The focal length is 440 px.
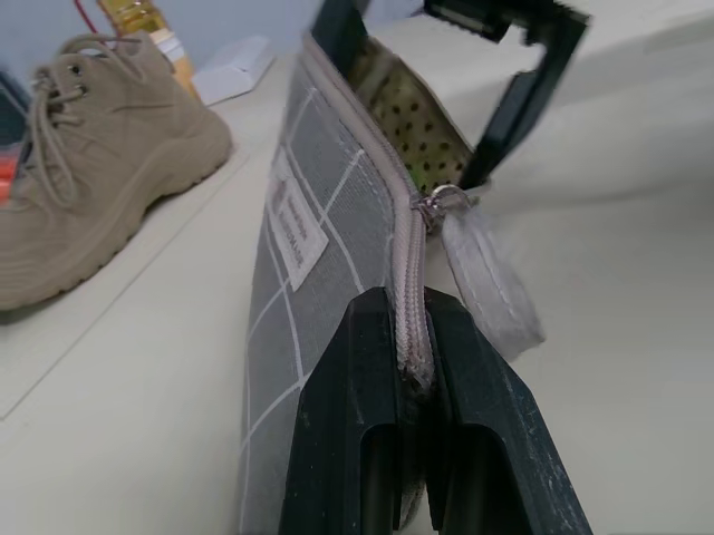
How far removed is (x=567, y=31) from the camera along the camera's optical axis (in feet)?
0.504

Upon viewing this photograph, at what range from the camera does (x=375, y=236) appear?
103 millimetres

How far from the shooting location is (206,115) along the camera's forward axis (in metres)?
0.409

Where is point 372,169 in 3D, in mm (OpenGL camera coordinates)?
(4, 25, -110)

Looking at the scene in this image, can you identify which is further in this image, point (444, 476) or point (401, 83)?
point (401, 83)

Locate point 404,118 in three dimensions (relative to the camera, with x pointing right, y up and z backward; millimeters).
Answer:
(20, 63, -182)

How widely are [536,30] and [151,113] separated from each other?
1.007 ft

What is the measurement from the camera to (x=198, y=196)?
38.2 cm

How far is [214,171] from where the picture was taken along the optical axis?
1.360ft

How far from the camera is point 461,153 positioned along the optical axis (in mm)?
183

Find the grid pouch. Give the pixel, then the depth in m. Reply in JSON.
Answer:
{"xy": [325, 213], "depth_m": 0.131}

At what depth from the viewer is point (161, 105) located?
36.3cm

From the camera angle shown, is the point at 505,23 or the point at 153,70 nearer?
the point at 505,23

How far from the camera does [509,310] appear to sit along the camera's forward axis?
85 millimetres

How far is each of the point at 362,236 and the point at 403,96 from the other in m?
0.096

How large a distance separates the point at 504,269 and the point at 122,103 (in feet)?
1.152

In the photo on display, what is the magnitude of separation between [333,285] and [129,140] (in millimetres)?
307

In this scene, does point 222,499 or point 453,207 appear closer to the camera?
point 453,207
